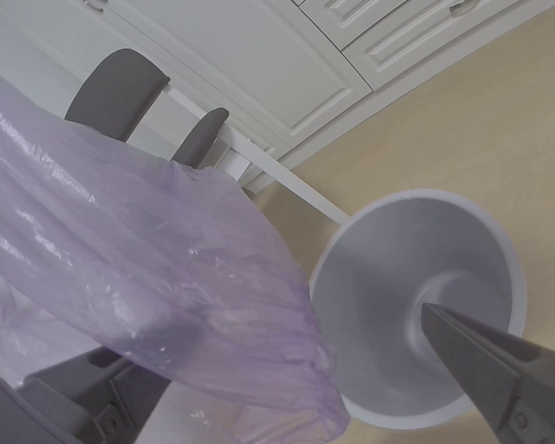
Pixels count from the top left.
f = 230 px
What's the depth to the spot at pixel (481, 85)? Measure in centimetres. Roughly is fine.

~41 cm

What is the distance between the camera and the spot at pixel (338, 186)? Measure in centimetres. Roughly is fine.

~73 cm

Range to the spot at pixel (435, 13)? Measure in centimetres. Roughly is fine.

~40 cm

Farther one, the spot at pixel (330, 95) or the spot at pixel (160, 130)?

The spot at pixel (160, 130)

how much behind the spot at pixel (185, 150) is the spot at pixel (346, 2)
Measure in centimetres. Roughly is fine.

~13 cm

